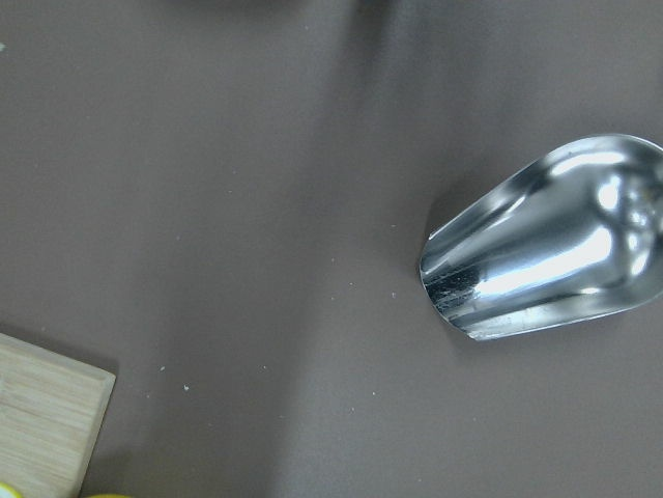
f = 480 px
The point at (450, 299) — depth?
29.0 cm
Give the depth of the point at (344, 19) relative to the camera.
29.9 cm
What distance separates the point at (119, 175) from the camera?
30.3 cm
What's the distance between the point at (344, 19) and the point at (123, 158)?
16.4 cm
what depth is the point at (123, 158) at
30.3 cm
